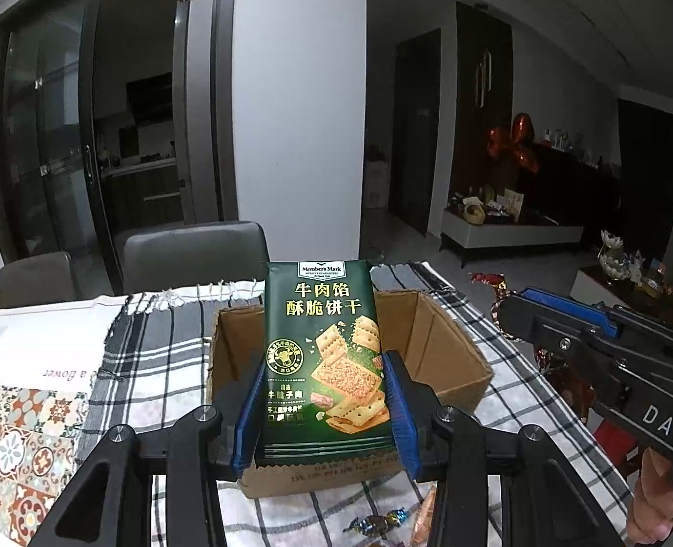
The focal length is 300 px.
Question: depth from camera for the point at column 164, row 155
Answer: About 291.3 cm.

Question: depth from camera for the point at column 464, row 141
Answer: About 221.4 cm.

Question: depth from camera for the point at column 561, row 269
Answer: About 236.1 cm.

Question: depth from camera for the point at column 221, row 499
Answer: About 23.6 cm.

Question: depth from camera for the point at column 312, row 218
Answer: About 143.9 cm.

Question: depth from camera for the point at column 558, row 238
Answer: About 253.2 cm.

